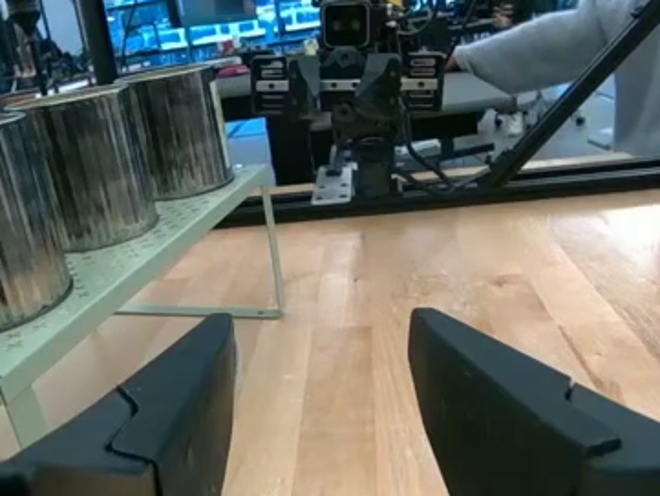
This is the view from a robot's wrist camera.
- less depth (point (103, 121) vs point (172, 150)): Point (103, 121)
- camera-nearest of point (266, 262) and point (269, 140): Point (266, 262)
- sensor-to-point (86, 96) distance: 320 millimetres
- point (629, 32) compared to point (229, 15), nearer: Point (629, 32)
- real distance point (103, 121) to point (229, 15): 1008 millimetres
